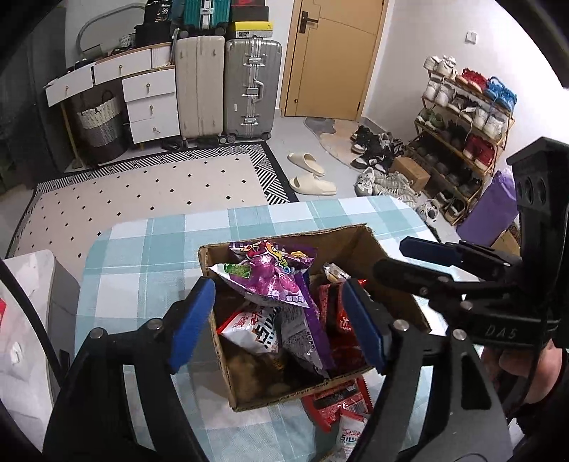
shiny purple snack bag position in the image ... (x=277, y=281)
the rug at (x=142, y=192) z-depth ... 109.6 cm
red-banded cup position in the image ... red-banded cup not found
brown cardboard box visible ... true
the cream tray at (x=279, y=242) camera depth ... cream tray not found
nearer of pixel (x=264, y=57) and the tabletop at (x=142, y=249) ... the tabletop at (x=142, y=249)
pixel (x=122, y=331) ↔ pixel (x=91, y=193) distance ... 133.7 cm
